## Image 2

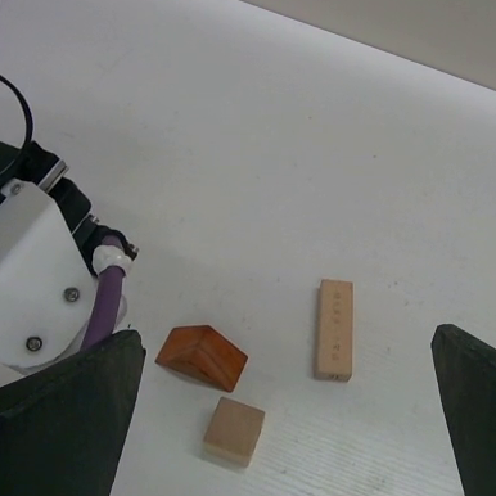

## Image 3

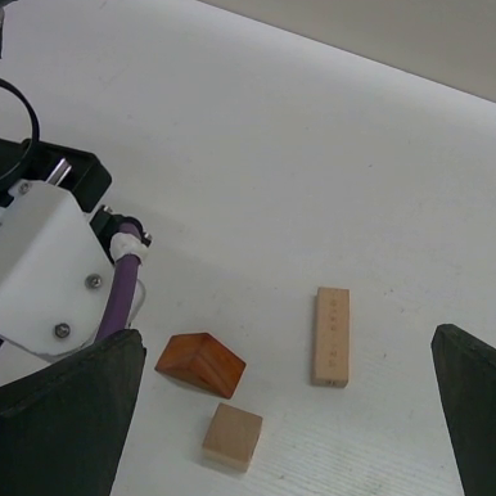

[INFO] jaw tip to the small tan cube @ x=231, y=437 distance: 19 cm
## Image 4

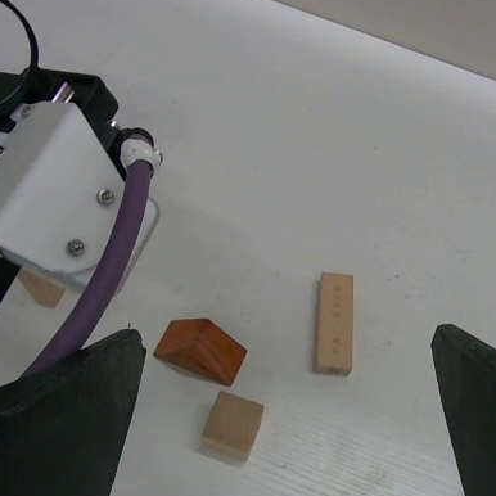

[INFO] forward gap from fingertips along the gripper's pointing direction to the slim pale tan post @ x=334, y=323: 13 cm
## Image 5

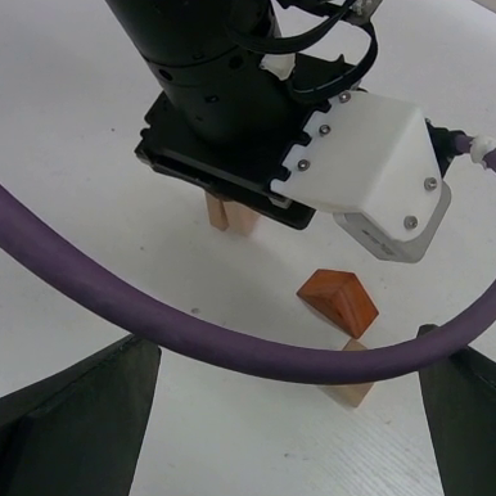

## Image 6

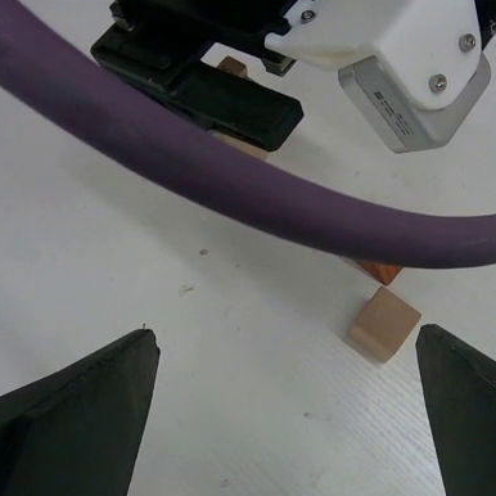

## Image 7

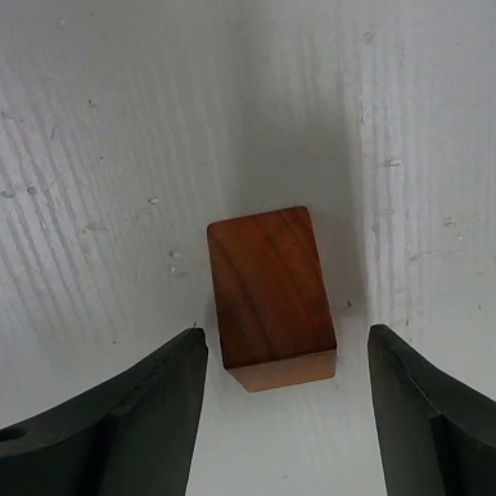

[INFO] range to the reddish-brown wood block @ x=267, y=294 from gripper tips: 2 cm
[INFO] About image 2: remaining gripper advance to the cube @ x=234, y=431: 4 cm
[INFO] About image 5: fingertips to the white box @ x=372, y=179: 8 cm
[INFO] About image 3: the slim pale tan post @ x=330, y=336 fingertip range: 23 cm
